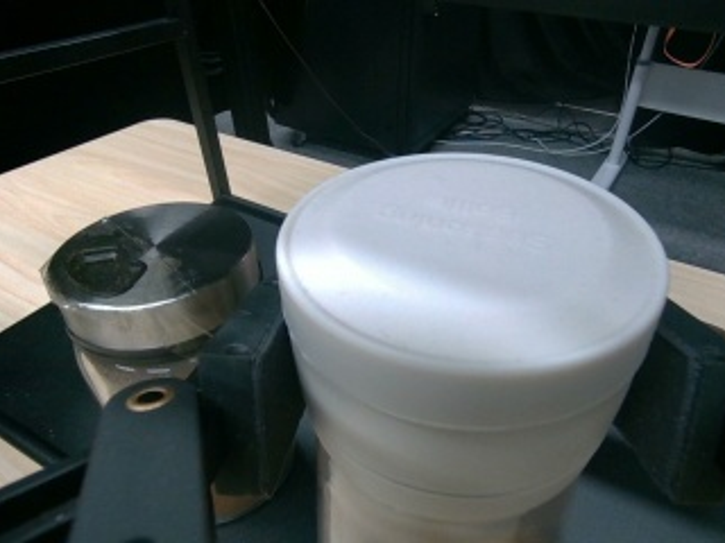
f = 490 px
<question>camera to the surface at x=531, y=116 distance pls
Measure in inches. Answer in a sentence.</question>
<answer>I'd say 85.3 in.</answer>
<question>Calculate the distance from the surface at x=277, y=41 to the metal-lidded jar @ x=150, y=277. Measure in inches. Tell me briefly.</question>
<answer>Around 72.1 in.</answer>
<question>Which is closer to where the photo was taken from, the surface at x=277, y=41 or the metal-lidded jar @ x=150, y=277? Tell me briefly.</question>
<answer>The metal-lidded jar @ x=150, y=277, by the look of it.</answer>
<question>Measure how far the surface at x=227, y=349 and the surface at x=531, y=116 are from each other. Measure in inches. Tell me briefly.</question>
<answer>Best guess: 92.4 in.</answer>
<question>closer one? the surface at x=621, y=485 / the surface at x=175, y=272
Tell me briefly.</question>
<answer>the surface at x=175, y=272</answer>
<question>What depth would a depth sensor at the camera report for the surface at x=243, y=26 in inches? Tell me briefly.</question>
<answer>About 65.7 in from the camera.</answer>
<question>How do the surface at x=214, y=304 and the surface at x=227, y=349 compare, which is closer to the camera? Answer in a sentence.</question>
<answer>The closer one is the surface at x=227, y=349.</answer>
